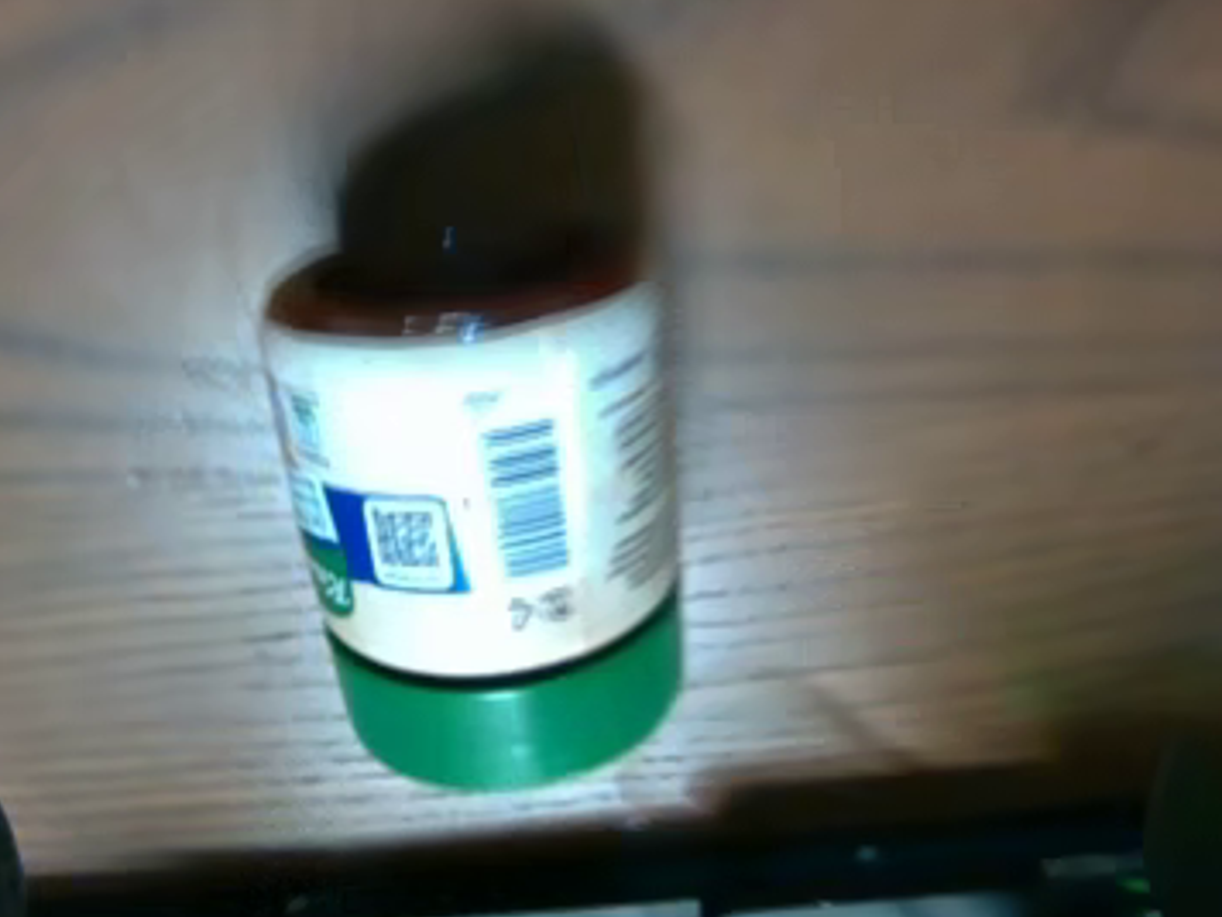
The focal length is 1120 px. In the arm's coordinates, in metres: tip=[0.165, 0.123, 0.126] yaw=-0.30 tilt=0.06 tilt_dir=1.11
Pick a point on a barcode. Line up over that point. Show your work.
Barcode: pixel (523, 444)
Spot straight below the gripper: (553, 500)
Offset right in the image ≈ -0.004 m
Offset up in the image ≈ 0.009 m
Image right, in the arm's axes = (cos(yaw), sin(yaw)) = (cos(-0.30), sin(-0.30)) = (0.955, -0.296)
Image up, in the arm's axes = (-sin(yaw), cos(yaw)) = (0.296, 0.955)
Move = offset right × image right + offset up × image up = -0.004 × (0.955, -0.296) + 0.009 × (0.296, 0.955) = (-0.001, 0.010) m
Target = tip + move = (0.165, 0.123) + (-0.001, 0.010) = (0.164, 0.133) m
Distance to move = √((-0.001)² + 0.010²) = 0.010 m
Lined up before the move (within 0.02 m)? 0.010 < 0.02, so yes
